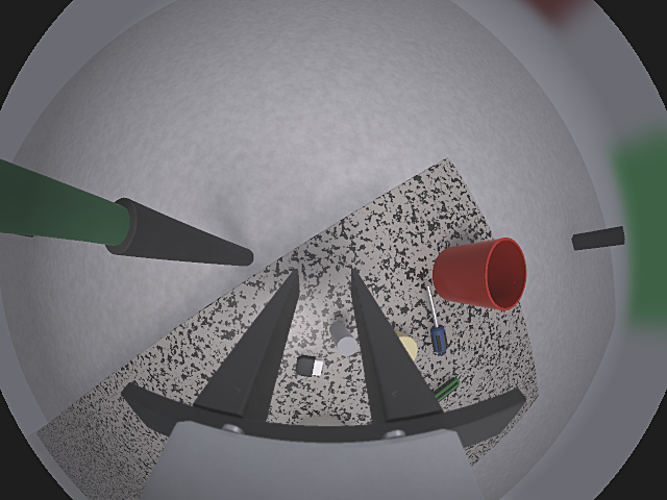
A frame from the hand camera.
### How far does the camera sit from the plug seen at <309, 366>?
Approximately 0.261 metres

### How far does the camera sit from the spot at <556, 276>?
Approximately 1.392 metres

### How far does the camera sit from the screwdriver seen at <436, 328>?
Approximately 0.282 metres

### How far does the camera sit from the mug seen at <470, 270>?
Approximately 0.222 metres

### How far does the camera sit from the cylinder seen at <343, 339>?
Approximately 0.213 metres

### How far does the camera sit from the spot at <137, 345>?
Approximately 0.919 metres

